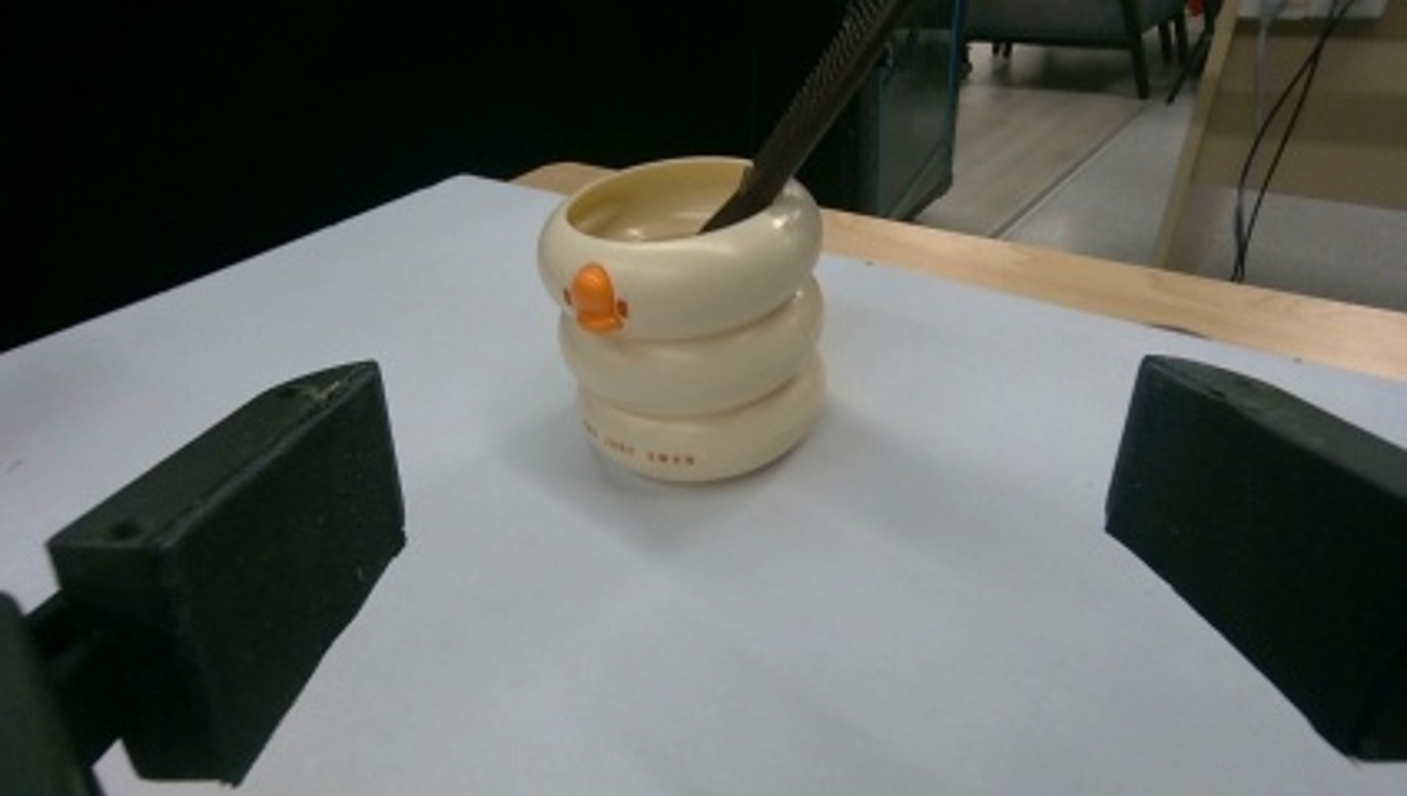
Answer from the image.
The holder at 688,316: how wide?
Around 0.096m

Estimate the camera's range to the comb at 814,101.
Around 0.220m

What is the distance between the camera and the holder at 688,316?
Around 0.231m

